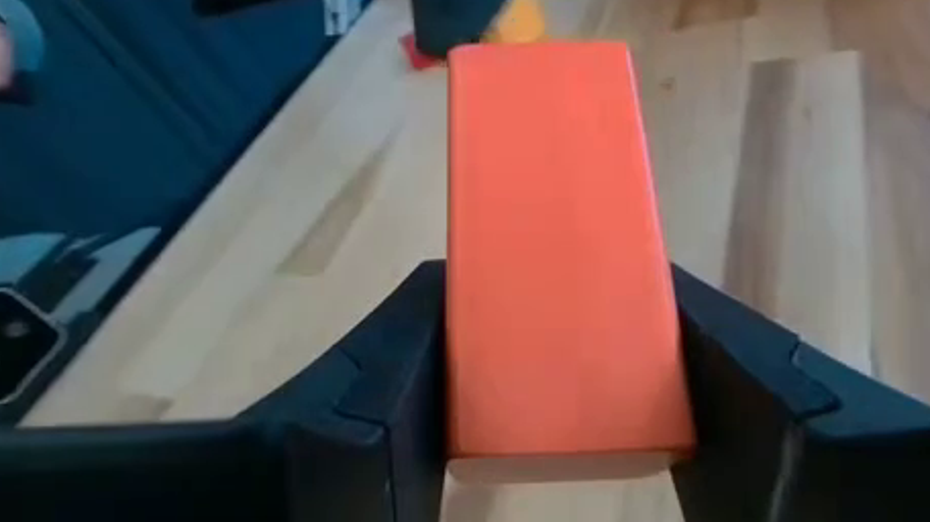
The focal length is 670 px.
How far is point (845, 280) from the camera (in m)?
0.207
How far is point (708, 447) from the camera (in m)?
0.076
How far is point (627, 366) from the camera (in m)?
0.078
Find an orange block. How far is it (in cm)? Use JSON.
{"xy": [567, 386], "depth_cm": 7.7}
